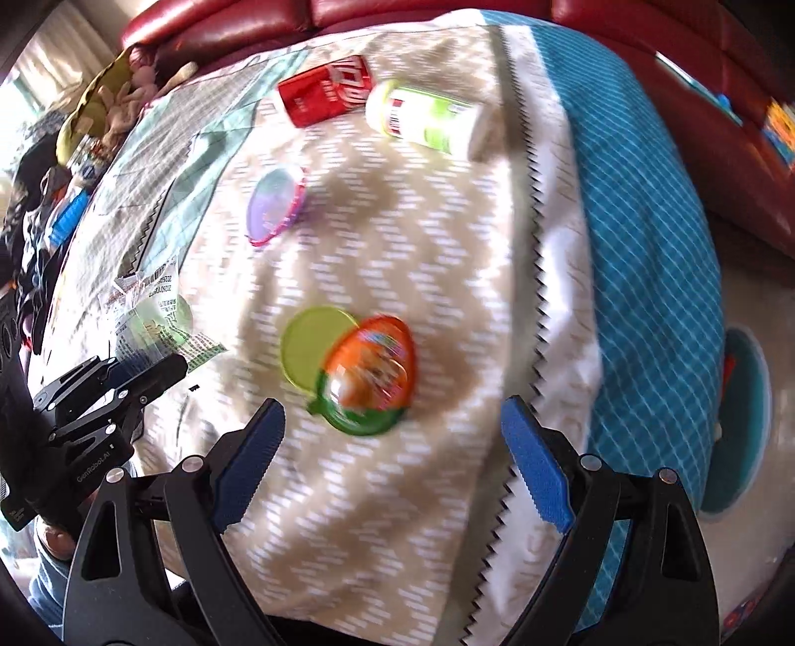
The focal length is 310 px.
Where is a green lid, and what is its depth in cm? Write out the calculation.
Location: (313, 330)
Edge pixels: (287, 379), (333, 307)
Apparent size = sqrt((333 - 287)^2 + (379 - 307)^2) = 85 px
Real size ≈ 5.3 cm
Depth = focal length * real size / apparent size = 310 * 5.3 / 85 = 19.3 cm
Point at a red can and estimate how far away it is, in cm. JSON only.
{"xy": [335, 88], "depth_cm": 22.1}
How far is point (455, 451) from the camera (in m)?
0.144
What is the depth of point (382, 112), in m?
0.199
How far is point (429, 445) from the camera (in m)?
0.148
